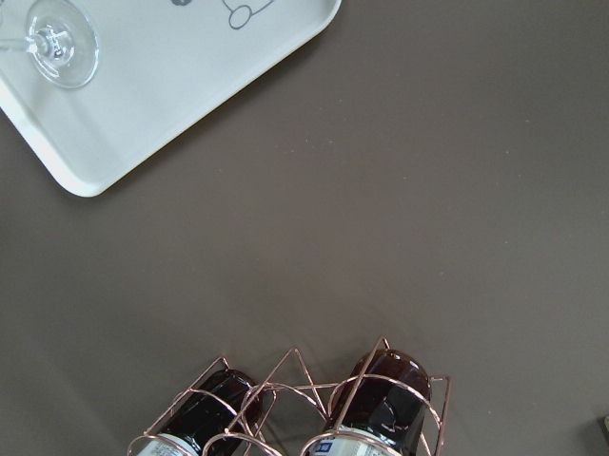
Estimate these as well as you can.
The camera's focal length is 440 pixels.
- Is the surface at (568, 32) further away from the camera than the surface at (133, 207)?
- No
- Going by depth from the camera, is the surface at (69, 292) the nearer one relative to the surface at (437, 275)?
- No
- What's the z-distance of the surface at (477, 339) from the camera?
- Roughly 362 millimeters
